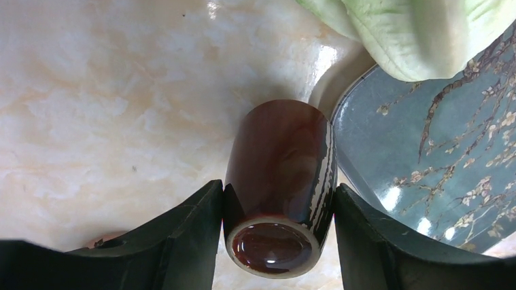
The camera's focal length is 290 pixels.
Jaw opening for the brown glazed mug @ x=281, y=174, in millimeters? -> 50 mm
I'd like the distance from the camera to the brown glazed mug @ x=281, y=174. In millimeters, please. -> 130 mm
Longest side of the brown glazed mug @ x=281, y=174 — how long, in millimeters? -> 95 mm
